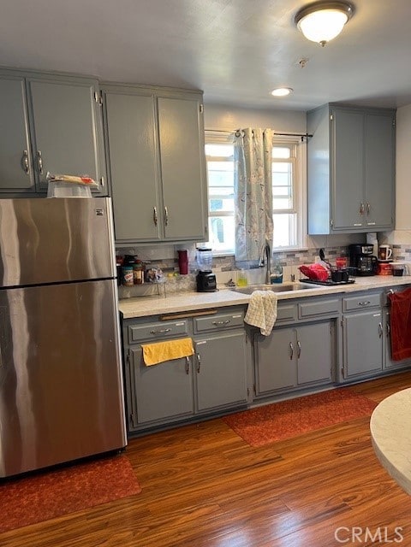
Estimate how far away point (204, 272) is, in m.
3.385
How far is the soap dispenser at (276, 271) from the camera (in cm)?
375.4
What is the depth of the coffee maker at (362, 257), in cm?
402.7
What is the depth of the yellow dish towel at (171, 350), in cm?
274.8
